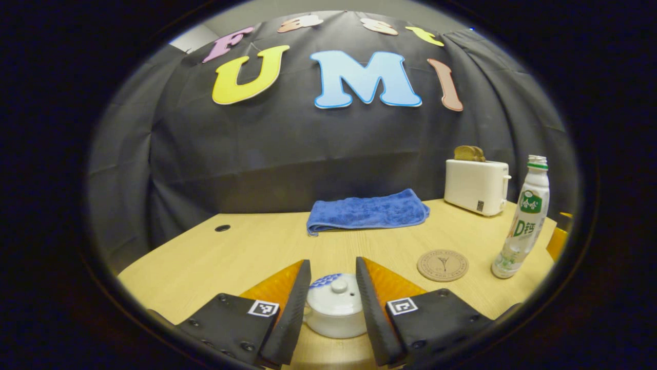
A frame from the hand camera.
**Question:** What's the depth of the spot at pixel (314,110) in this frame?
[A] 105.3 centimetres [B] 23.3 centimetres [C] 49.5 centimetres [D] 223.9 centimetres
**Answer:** C

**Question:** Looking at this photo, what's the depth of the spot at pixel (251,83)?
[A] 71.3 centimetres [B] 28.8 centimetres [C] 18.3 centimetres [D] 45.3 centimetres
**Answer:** D

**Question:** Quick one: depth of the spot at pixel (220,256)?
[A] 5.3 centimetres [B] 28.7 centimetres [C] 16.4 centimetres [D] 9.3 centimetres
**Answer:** B

